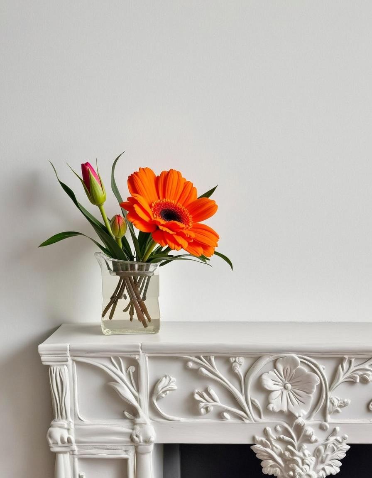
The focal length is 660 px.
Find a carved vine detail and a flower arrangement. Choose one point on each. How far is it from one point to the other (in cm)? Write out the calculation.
Carved vine detail: at (121, 384), depth ≈ 90.9 cm
Flower arrangement: at (154, 225), depth ≈ 87.0 cm
Difference across the image ≈ 22.2 cm
Depth difference = 90.9 - 87.0 = 3.9 cm
Distance = sqrt(difference across the image^2 + depth difference^2) = sqrt(22.2^2 + 3.9^2) = 22.5 cm
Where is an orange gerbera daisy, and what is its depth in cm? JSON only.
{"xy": [171, 211], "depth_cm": 90.5}
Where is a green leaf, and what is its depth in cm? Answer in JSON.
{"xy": [124, 211], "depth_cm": 99.0}
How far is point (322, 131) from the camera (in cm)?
100.7
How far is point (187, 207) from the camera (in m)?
0.926
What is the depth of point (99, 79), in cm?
100.6
